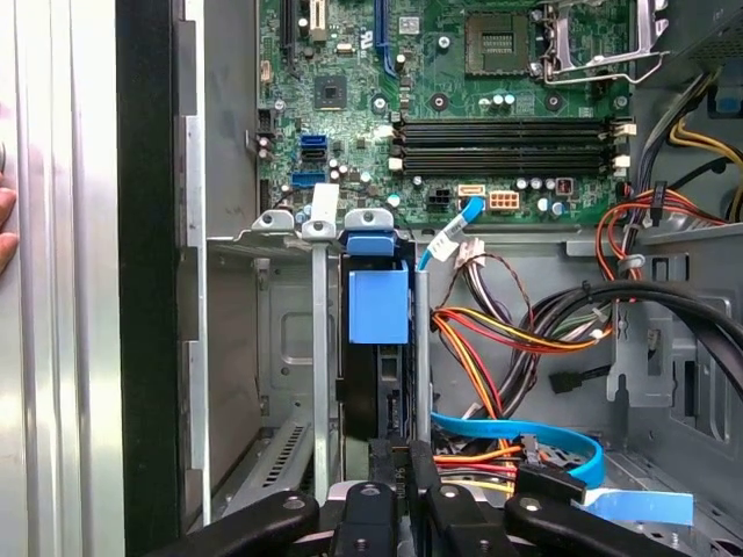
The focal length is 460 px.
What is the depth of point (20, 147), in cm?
32.7
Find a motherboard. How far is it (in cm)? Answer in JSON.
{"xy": [422, 105], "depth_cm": 30.1}
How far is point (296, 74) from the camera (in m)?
0.299
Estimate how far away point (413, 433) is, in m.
0.174
